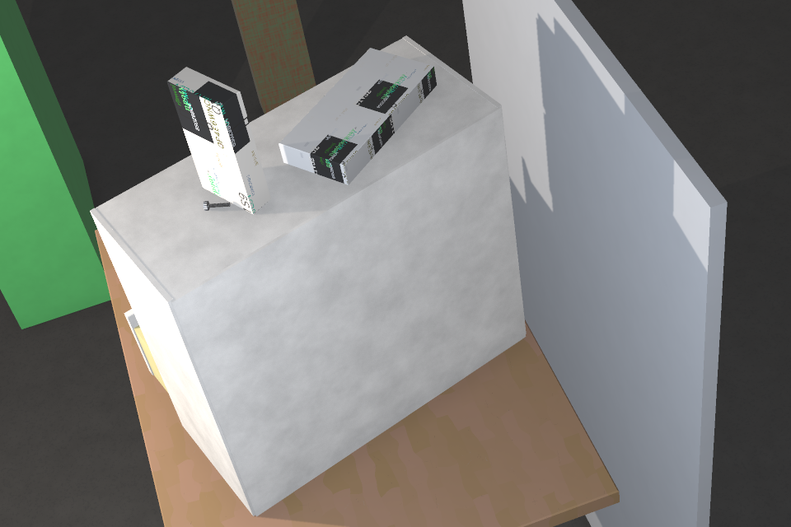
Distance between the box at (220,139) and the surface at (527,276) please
About 1.03 meters, straight-line.

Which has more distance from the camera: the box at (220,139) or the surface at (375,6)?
That would be the surface at (375,6).

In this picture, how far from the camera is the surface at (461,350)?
The depth is 1.91 meters.

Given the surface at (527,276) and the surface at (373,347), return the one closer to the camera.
The surface at (373,347), by the look of it.

